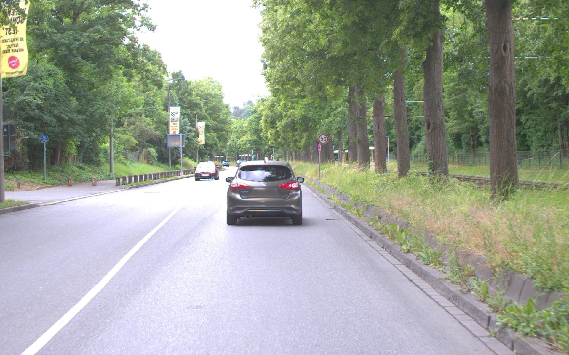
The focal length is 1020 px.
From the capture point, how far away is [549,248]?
9648mm

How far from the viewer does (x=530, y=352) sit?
7.69m

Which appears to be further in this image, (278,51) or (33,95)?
(33,95)

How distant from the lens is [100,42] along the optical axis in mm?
63611

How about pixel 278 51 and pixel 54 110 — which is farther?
pixel 54 110

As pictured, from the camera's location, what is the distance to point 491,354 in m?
8.01

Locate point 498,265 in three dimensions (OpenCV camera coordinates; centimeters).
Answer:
(229, 96, 1076)

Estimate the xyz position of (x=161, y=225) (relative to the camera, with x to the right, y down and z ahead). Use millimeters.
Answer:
(-2828, 1199, 23641)

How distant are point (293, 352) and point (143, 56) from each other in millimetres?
55412

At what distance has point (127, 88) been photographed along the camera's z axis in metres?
66.7

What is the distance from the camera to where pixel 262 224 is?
2405cm

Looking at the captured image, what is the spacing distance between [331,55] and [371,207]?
13089 millimetres

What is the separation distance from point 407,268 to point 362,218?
1023 cm

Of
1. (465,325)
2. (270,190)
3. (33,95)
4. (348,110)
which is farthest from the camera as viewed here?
(348,110)

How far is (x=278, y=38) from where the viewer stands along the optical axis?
36.2 metres

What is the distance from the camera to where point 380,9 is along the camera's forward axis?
29010 millimetres

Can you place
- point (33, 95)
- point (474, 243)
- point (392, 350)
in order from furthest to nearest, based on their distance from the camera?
point (33, 95) → point (474, 243) → point (392, 350)

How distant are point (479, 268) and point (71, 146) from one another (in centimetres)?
5630

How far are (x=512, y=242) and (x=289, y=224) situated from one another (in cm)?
1483

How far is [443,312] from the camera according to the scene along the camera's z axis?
10261 mm

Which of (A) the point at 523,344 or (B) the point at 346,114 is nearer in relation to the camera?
(A) the point at 523,344

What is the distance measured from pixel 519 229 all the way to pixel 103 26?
53.3 m

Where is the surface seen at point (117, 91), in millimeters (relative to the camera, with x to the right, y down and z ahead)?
(-10721, -5284, 65806)
